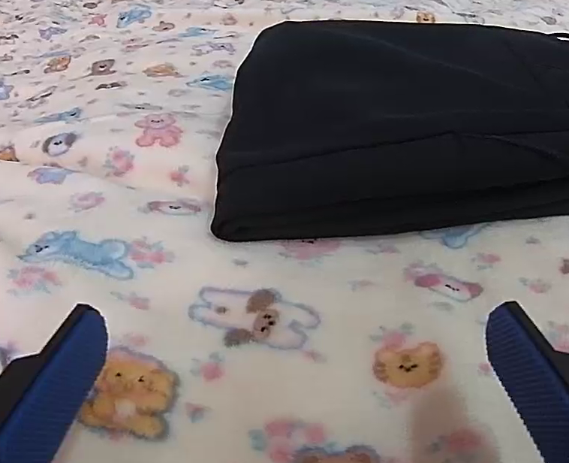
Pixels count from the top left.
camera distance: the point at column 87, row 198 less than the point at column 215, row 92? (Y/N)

Y.

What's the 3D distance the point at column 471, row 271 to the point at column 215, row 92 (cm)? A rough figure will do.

25 cm.

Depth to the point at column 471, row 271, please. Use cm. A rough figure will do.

18 cm.

